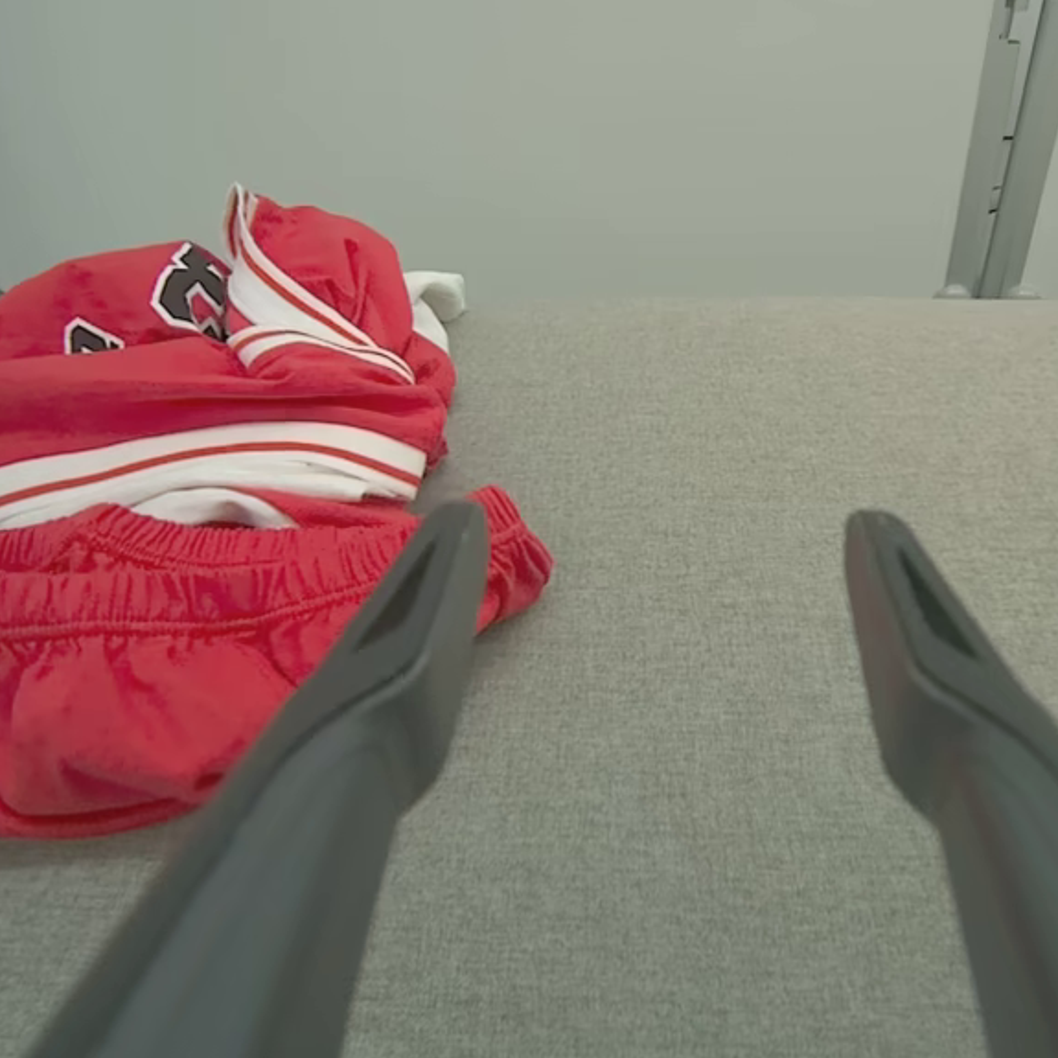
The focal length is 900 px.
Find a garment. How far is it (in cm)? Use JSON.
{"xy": [21, 679], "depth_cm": 21.1}
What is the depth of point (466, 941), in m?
0.213
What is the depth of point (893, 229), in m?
0.868
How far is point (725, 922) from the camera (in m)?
0.216
